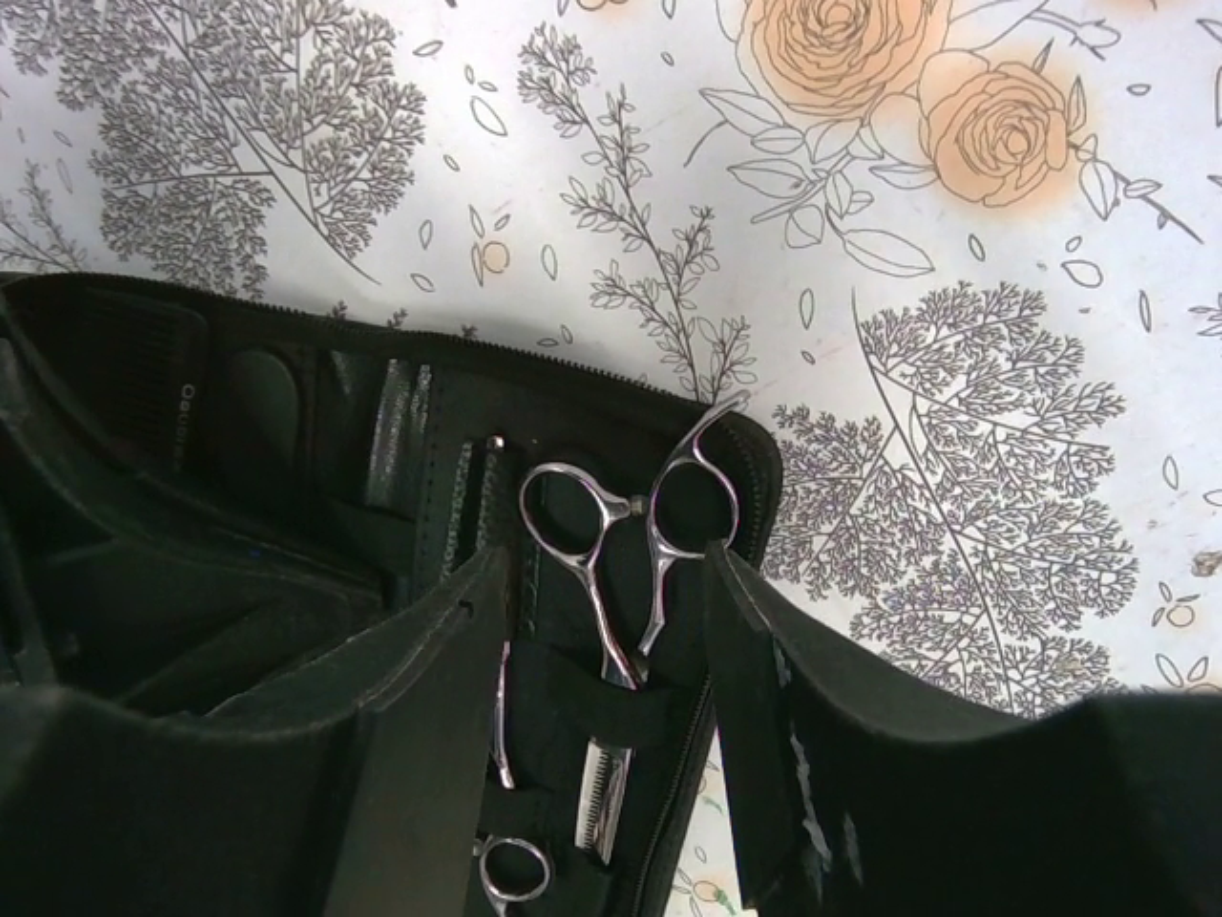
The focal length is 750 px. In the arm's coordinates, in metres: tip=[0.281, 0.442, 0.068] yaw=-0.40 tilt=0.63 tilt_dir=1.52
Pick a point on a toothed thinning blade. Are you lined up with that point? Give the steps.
Toothed thinning blade: at (604, 778)
Spot straight below the gripper: (641, 507)
Offset right in the image ≈ -0.011 m
Offset up in the image ≈ -0.085 m
Image right, in the arm's axes = (cos(yaw), sin(yaw)) = (cos(-0.40), sin(-0.40)) = (0.921, -0.389)
Image up, in the arm's axes = (-sin(yaw), cos(yaw)) = (0.389, 0.921)
Move = offset right × image right + offset up × image up = -0.011 × (0.921, -0.389) + (-0.085) × (0.389, 0.921) = (-0.043, -0.074) m
New position = tip + move = (0.281, 0.442) + (-0.043, -0.074) = (0.238, 0.368) m
Length of the move = √((-0.043)² + (-0.074)²) = 0.086 m
Lined up (within 0.02 m)? 0.086 ≥ 0.02, so no
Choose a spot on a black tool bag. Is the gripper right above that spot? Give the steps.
Black tool bag: at (270, 562)
Spot straight below the gripper: (641, 507)
Offset right in the image ≈ -0.084 m
Offset up in the image ≈ -0.012 m
Image right, in the arm's axes = (cos(yaw), sin(yaw)) = (cos(-0.40), sin(-0.40)) = (0.921, -0.389)
Image up, in the arm's axes = (-sin(yaw), cos(yaw)) = (0.389, 0.921)
Move = offset right × image right + offset up × image up = -0.084 × (0.921, -0.389) + (-0.012) × (0.389, 0.921) = (-0.082, 0.022) m
New position = tip + move = (0.281, 0.442) + (-0.082, 0.022) = (0.199, 0.464) m
Length of the move = √((-0.082)² + 0.022²) = 0.085 m
Lined up (within 0.02 m)? 0.085 ≥ 0.02, so no
